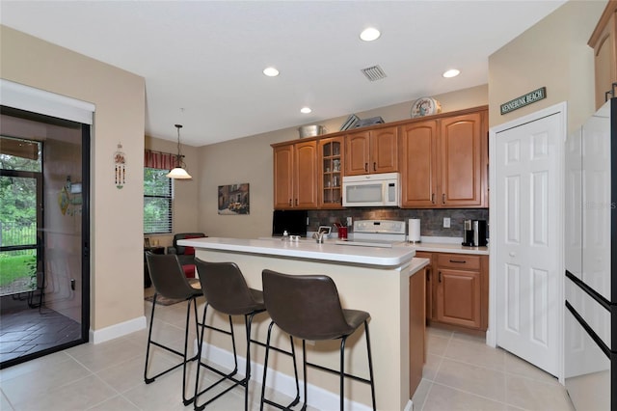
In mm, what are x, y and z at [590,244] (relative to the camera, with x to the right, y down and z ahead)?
(1495, 207, 1540)

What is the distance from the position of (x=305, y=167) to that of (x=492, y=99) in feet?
8.24

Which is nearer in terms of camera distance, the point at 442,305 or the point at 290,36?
the point at 290,36

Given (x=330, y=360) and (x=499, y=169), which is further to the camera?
(x=499, y=169)

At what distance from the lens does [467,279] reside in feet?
9.90

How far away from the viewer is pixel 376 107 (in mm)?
4191

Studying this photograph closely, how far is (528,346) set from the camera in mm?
2449

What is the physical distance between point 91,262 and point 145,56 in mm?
2098

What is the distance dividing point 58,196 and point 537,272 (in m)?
4.46

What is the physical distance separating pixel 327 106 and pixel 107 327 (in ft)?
12.2

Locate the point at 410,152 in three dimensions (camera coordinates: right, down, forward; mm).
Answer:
(1255, -648, 3584)

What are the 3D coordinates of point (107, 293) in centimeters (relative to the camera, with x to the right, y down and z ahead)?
(-204, 89, 294)

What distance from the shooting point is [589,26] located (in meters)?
2.05

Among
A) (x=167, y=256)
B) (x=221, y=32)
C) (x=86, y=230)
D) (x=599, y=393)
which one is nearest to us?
(x=599, y=393)

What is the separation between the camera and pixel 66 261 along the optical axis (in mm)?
2945

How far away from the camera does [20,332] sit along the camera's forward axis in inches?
108

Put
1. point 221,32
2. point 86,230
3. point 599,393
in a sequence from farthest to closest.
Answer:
point 86,230, point 221,32, point 599,393

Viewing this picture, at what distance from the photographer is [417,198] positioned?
3531mm

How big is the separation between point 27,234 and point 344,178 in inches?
137

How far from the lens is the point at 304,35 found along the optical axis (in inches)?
98.1

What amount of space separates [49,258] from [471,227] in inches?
175

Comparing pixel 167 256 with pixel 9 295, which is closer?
pixel 167 256

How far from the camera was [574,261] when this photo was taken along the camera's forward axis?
1816mm
